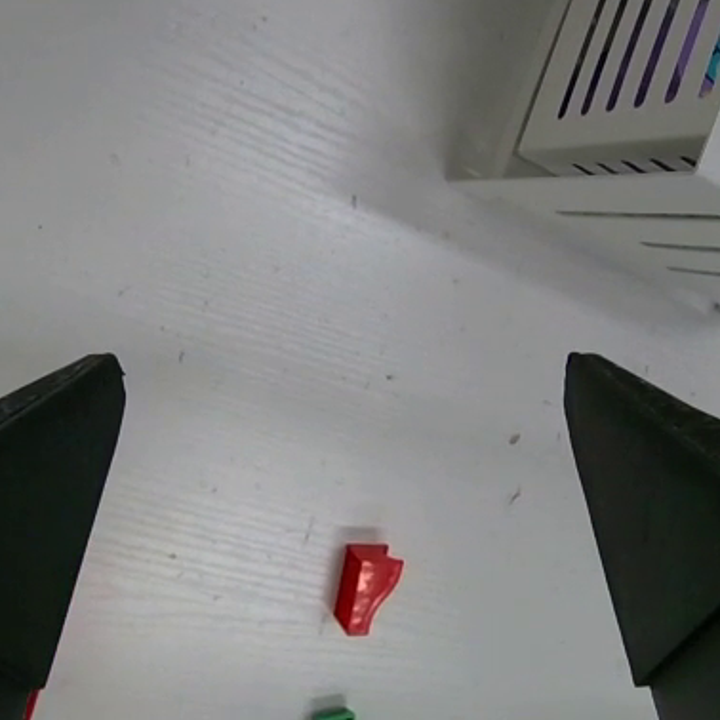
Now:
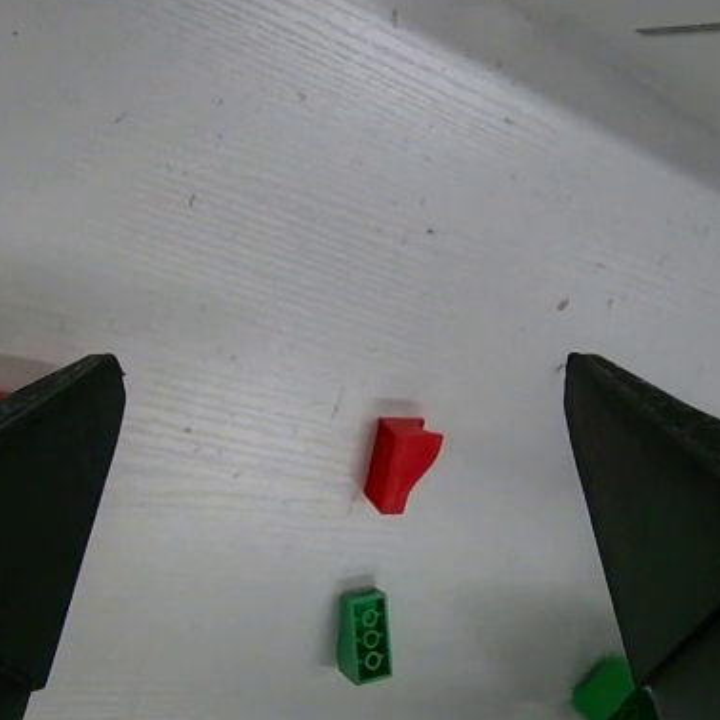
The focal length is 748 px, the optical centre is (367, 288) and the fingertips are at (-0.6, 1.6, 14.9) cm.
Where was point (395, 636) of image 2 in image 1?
out of view
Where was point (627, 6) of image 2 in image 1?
[544, 195]
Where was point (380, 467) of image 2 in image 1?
[347, 590]
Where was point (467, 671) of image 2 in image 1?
out of view
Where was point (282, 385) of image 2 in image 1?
[258, 515]
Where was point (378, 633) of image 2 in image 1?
out of view
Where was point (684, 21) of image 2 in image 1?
[589, 209]
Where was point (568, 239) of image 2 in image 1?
[516, 381]
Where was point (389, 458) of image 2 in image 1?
[356, 580]
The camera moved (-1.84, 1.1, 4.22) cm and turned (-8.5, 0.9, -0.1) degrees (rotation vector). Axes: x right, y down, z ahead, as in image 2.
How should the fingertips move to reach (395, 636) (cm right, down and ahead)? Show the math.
Match in image 1: out of view, so can't triangulate
Depth by eye ~ 30.7 cm
Right of the camera = (x - centre x) * depth / focal length = (395 - 367) * 30.7 / 748 = 1.1 cm
Down from the camera = (y - centre y) * depth / focal length = (636 - 288) * 30.7 / 748 = 14.3 cm
Offset = (right, down, depth) - fingertips = (1.1, 14.3, 30.7) - (-0.6, 1.6, 14.9) = (1.7, 12.7, 15.8) cm
Between the fingers? no
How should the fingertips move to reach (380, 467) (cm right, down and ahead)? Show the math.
Match in image 1: (347, 590)
Lens distortion: small
Without the rotation = (347, 590) rotated by (8.5, -0.9, 0.1) degrees = (336, 467)
Parallax in x = 336 - 380 = -44 px
Pixels from centre = 336 - 367 = -31 px
Depth = (focal length * move right - pixels from centre * move ahead) / parallax = (748 * (-1.84) - (-31) * 4.22) / (-44) = (-1376.32 - (-130.82)) / (-44) = -1245.5 / (-44) = 28.3 cm
Right of the camera = (x - centre x) * depth / focal length = (380 - 367) * 28.3 / 748 = 0.5 cm
Down from the camera = (y - centre y) * depth / focal length = (467 - 288) * 28.3 / 748 = 6.8 cm
Offset = (right, down, depth) - fingertips = (0.5, 6.8, 28.3) - (-0.6, 1.6, 14.9) = (1.1, 5.2, 13.4) cm
Between the fingers? no
